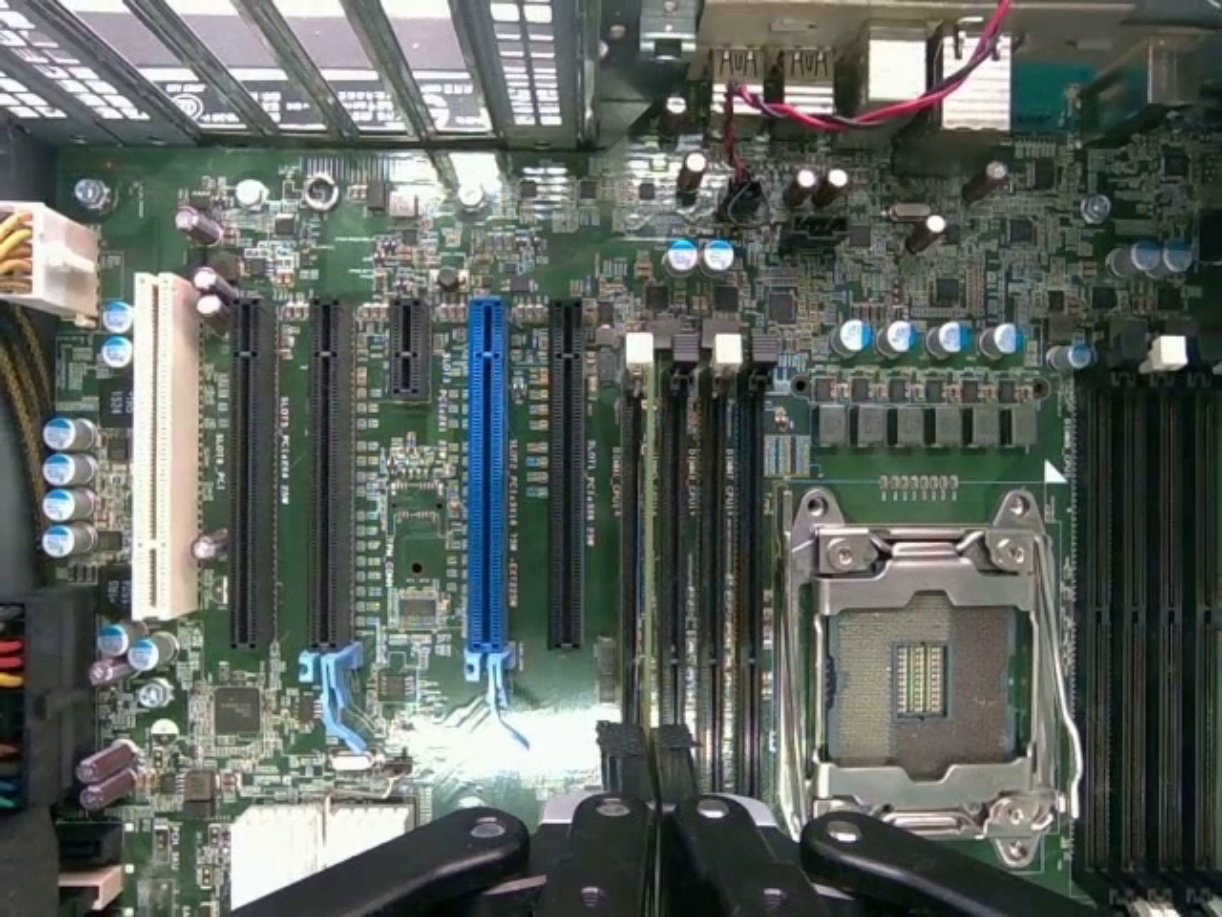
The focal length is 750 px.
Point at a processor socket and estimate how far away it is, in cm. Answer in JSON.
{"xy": [927, 669], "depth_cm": 20.2}
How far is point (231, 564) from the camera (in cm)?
19.5
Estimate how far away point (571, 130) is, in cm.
19.4
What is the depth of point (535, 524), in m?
0.202
